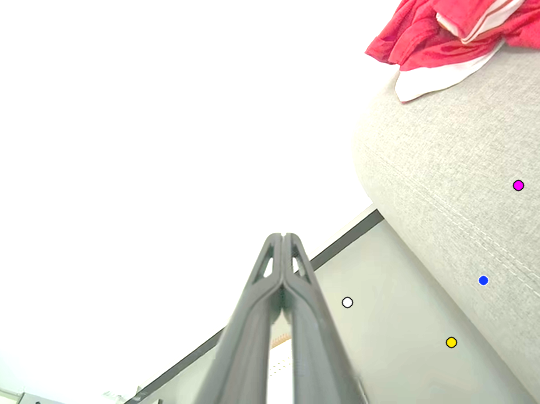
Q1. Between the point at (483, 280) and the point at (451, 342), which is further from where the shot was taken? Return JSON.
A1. {"result": "point at (451, 342)"}

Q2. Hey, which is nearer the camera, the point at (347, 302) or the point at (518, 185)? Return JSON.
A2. {"result": "point at (518, 185)"}

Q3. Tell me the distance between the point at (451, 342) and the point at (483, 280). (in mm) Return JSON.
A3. {"result_mm": 327}

